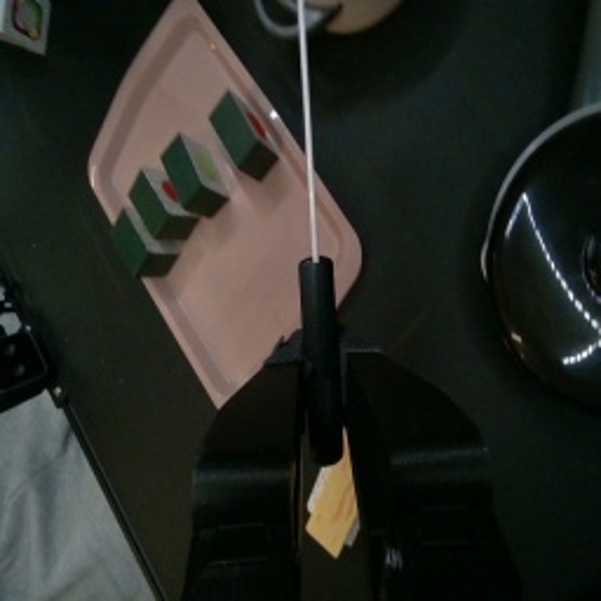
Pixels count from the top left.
Q1. Can you tell how far point (x=379, y=207) is from the camera, in centimetres? Digits only.
A1. 25.3

Q2. Estimate the camera's range to the pink tray located at (x=224, y=224). In centimetres, please. Digits only.
A2. 29.5

Q3. What's the z-distance of point (x=426, y=278) from the camera, in centimetres? Digits only.
A3. 24.4

